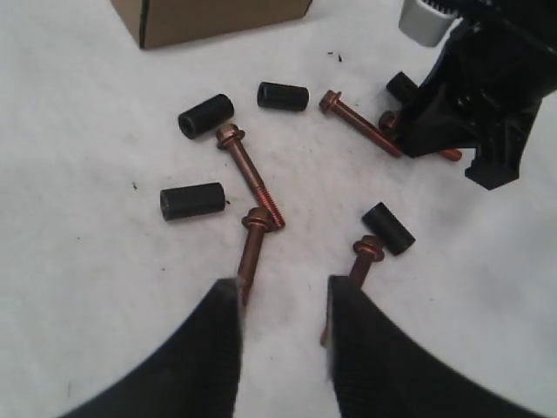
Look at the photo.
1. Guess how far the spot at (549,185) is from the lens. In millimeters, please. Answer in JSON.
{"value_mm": 381}
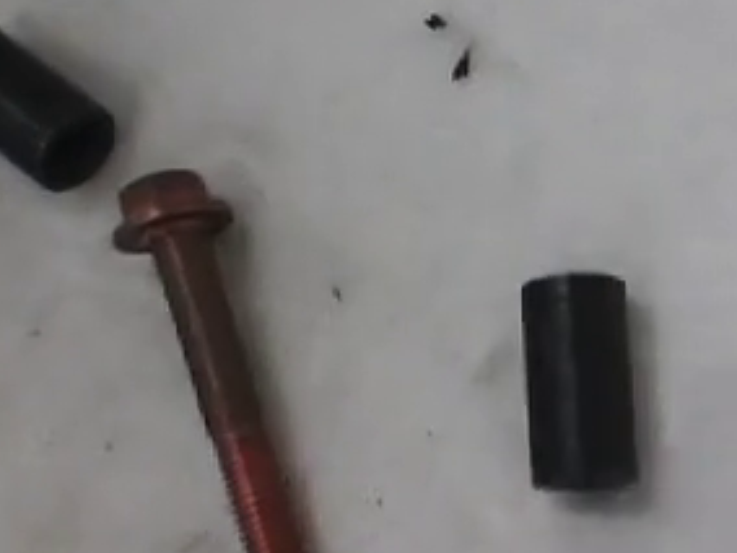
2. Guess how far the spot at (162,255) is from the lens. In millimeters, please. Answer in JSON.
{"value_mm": 221}
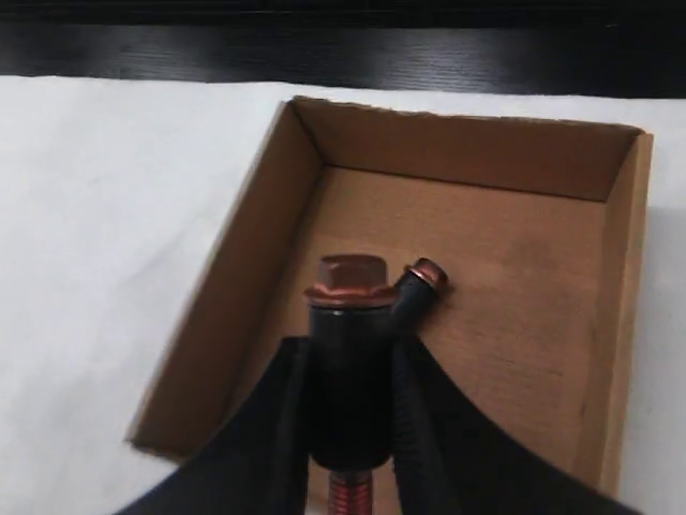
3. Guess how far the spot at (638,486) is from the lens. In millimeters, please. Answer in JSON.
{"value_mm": 187}
